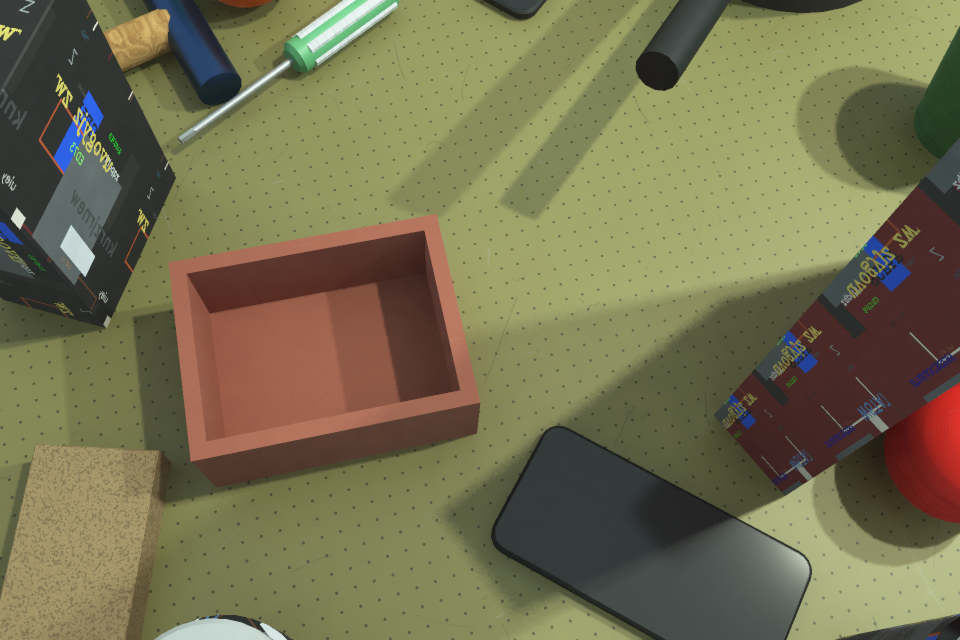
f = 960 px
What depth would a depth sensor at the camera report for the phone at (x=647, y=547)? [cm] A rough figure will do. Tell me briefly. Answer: Somewhere near 48 cm.
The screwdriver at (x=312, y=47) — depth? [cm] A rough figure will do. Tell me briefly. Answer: I'd say 57 cm.
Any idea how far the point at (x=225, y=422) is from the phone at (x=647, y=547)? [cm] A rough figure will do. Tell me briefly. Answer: Just about 22 cm.
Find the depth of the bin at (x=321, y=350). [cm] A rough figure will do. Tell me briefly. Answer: Somewhere near 51 cm.
